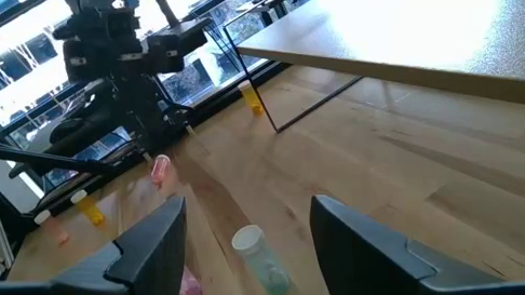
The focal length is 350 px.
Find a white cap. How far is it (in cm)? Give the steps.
Pixel: (248, 237)
Edges: (237, 251), (260, 228)
Size in the image = √((260 - 237)² + (251 - 228)²) = 33 px
Real size ≈ 2.6 cm
Distance from the camera = focal length · real size / size in the image = 350 · 2.6 / 33 = 27.6 cm
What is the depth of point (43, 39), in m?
3.299
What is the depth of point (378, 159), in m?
0.383
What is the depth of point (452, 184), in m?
0.309
